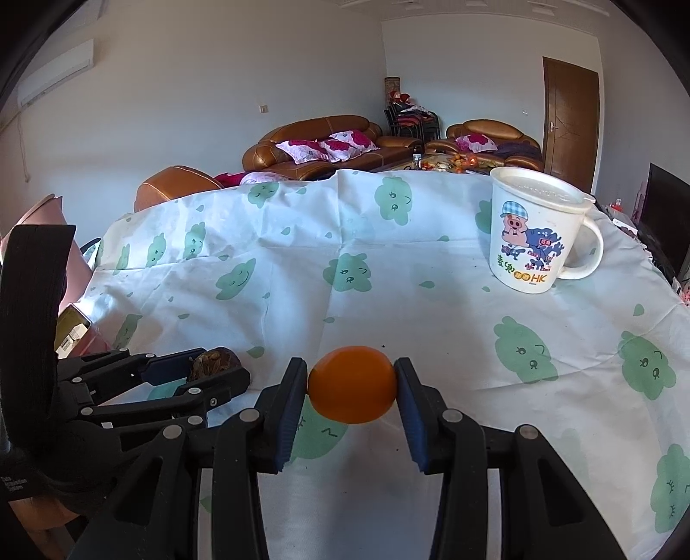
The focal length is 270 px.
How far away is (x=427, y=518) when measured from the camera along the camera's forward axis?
9.1 cm

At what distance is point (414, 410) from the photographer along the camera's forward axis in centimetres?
8.1

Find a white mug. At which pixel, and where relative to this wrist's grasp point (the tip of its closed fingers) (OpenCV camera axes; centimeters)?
[537, 231], offset (14.6, -8.8, 3.4)

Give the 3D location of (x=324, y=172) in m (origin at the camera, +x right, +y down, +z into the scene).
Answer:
(-0.203, -1.065, 2.087)

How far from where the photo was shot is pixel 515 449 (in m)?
0.056

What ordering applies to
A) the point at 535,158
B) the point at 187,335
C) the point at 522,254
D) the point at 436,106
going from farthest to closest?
the point at 436,106, the point at 535,158, the point at 187,335, the point at 522,254

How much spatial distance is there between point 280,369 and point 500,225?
21.0 centimetres

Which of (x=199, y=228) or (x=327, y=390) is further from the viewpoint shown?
(x=199, y=228)

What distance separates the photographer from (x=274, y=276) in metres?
0.253

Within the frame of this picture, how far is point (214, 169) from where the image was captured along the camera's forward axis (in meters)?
2.157

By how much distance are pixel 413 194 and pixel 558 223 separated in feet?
0.570

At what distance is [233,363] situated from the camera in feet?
0.530

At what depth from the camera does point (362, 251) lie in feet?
0.914

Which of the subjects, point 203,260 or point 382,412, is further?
point 203,260

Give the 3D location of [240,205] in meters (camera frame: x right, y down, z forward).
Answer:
(-0.147, -0.125, 0.327)

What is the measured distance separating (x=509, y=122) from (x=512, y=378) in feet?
13.945

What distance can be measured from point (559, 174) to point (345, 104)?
327.2 cm

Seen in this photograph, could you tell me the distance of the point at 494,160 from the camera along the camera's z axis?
87.29 inches
